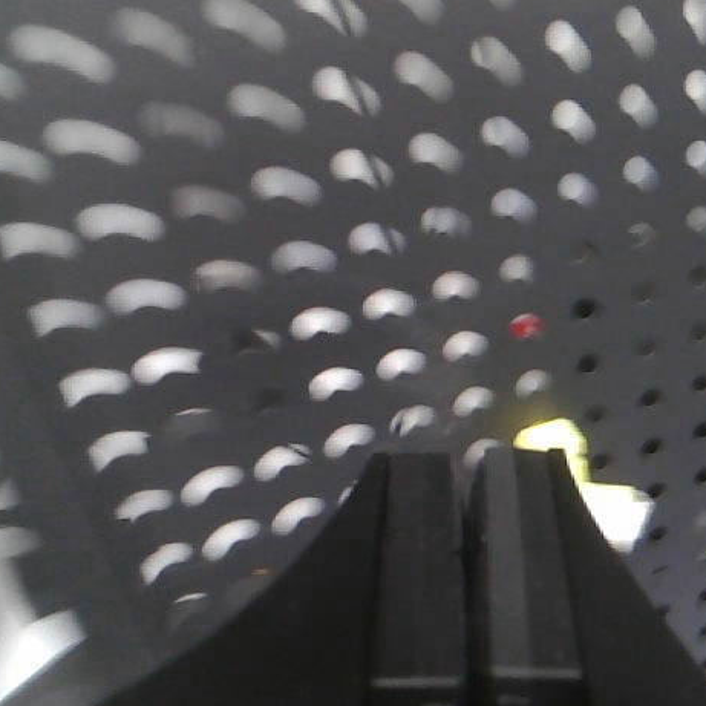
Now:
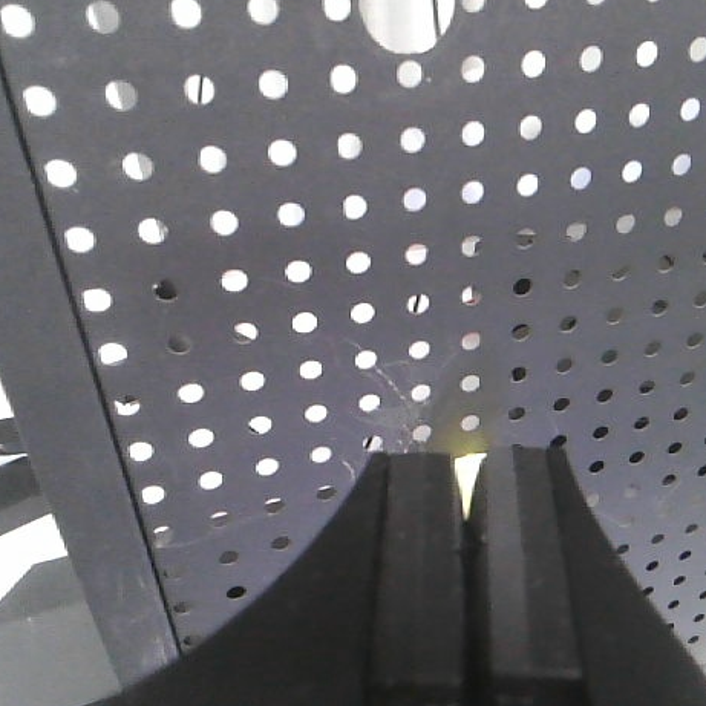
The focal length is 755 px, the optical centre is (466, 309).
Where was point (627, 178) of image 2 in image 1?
[689, 21]
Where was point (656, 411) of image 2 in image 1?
out of view
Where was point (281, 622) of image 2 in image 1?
on the gripper
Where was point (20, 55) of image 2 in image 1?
out of view
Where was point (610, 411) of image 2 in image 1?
out of view
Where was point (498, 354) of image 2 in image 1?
[552, 283]
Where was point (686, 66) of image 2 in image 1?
out of view
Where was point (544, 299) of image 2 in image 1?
[602, 201]
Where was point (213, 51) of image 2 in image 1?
out of view
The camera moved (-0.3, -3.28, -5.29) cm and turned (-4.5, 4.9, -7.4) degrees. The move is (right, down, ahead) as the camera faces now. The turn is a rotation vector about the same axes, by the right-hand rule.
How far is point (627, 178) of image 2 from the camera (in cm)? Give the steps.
Match in image 1: (689, 21)
Lens distortion: small
With the camera's turn undone = (689, 21) rotated by (4.5, -4.9, 7.4) degrees = (665, -13)
Disparity in y = -13 − 178 = -191 px
Pixels from centre = -13 − 309 = -322 px
Depth = (focal length × move down − pixels from centre × move ahead) / disparity = (755 × (-3.28) − (-322) × (-5.29)) / (-191) = (-2476.4 − 1703.38) / (-191) = -4179.78 / (-191) = 21.9 cm
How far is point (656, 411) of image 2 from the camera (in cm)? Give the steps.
Match in image 1: out of view, so can't triangulate
Estimated depth ≈ 27.0 cm
